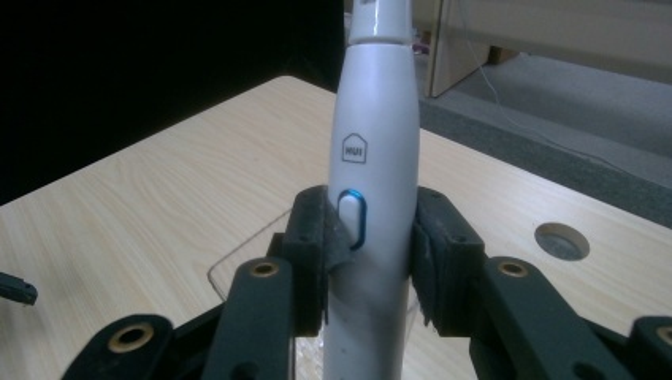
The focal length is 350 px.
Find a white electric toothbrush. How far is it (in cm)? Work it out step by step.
Pixel: (376, 119)
Endpoints: (328, 188), (415, 192)
Span in the image = √((415 - 328)² + (192 - 188)²) = 87 px
Actual span ≈ 2.3 cm
Depth = focal length · actual span / span in the image = 350 · 2.3 / 87 = 9.3 cm
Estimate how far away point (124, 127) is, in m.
0.66
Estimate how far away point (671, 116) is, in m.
1.56
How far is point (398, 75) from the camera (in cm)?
8.5
